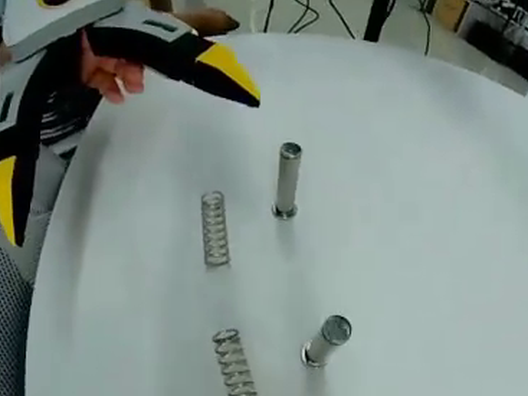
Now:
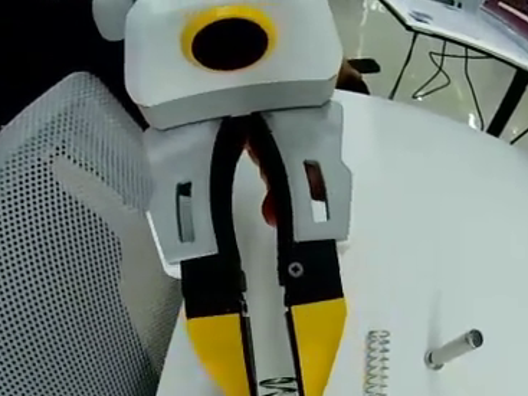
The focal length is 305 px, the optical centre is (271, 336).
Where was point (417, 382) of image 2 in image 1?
[268, 237]
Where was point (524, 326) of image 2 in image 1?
[400, 170]
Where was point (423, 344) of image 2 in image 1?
[269, 203]
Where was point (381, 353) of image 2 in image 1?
[221, 220]
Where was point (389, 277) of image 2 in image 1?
[223, 158]
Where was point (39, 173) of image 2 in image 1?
out of view
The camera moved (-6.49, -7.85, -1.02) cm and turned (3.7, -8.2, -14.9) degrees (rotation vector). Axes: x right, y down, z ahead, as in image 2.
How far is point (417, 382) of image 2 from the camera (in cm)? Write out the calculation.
Match in image 1: (268, 237)
Lens distortion: too large to triangulate
Estimated depth ≈ 19.9 cm
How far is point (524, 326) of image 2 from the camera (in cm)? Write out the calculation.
Match in image 1: (400, 170)
Lens distortion: too large to triangulate
Estimated depth ≈ 20.7 cm
